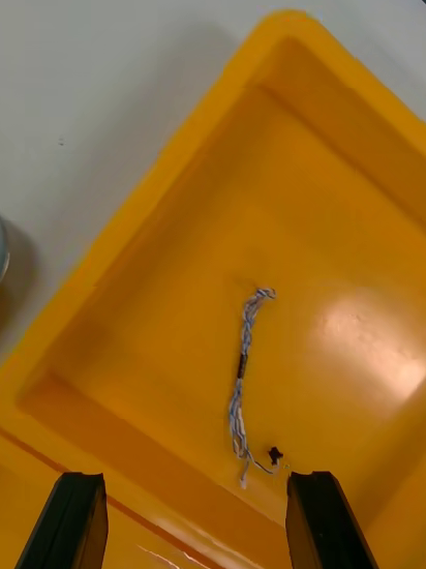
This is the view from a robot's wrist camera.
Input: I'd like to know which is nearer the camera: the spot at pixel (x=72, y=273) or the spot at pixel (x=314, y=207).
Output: the spot at pixel (x=72, y=273)
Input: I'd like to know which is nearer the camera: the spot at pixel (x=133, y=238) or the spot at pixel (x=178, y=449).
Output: the spot at pixel (x=133, y=238)
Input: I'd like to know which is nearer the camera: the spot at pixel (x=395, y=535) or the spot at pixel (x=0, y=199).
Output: the spot at pixel (x=0, y=199)
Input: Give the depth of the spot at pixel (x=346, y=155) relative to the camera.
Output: 31.7 cm
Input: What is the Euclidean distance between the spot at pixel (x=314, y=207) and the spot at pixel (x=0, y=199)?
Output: 23.3 cm
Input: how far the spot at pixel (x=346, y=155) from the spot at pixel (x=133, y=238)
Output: 18.0 cm
